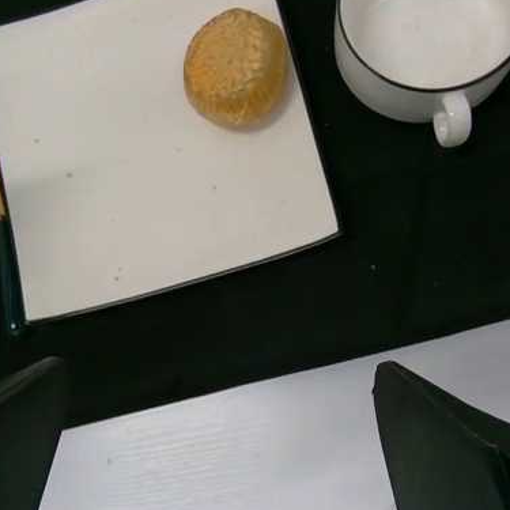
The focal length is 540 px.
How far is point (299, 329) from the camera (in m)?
0.330
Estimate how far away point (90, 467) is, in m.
0.356
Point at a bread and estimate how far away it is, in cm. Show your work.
Location: (237, 53)
Endpoints: (235, 8), (235, 127)
Apparent size = 127 - 8 = 119 px
Actual size ~ 6.7 cm
Depth = focal length * actual size / apparent size = 540 * 6.7 / 119 = 30.4 cm
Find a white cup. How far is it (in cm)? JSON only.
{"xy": [425, 49], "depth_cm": 32.9}
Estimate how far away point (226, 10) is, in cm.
34.9
